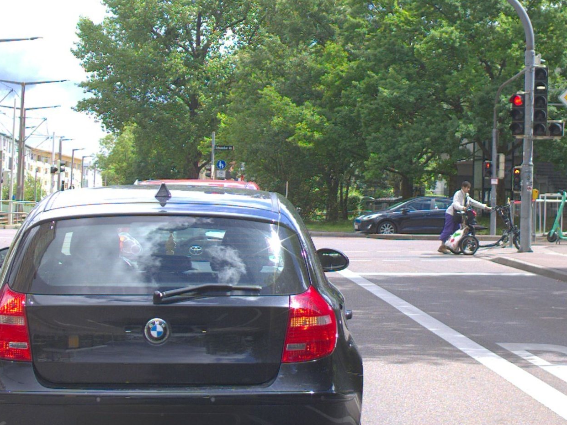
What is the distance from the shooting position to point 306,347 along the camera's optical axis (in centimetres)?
617

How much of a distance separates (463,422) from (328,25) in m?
63.9

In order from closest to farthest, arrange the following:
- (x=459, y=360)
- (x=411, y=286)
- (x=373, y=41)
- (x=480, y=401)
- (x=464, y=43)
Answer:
(x=480, y=401)
(x=459, y=360)
(x=411, y=286)
(x=464, y=43)
(x=373, y=41)

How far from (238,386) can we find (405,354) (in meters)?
7.47

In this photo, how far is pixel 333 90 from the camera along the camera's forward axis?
73114 millimetres

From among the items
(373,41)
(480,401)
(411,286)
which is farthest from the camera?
(373,41)

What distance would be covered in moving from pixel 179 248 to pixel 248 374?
2209 millimetres

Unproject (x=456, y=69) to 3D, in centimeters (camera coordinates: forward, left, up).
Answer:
(6450, -709, 586)

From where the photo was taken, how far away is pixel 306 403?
19.8 ft

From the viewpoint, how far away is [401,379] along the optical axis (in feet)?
38.1

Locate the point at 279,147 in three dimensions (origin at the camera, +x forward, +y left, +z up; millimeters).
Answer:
(69008, 179, 2867)

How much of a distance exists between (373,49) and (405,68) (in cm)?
870

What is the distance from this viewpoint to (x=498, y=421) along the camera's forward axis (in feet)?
31.8

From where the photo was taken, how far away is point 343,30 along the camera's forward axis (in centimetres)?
7251

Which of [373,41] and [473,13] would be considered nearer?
[473,13]

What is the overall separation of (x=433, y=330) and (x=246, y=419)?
9814 millimetres

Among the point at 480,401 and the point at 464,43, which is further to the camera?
the point at 464,43

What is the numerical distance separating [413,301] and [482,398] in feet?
28.0

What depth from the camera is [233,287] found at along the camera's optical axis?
258 inches

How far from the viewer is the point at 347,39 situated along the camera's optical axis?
7202cm

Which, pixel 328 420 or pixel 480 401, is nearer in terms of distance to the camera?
pixel 328 420

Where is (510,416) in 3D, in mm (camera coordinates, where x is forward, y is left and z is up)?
(9962, -1434, -1278)

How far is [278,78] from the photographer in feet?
246
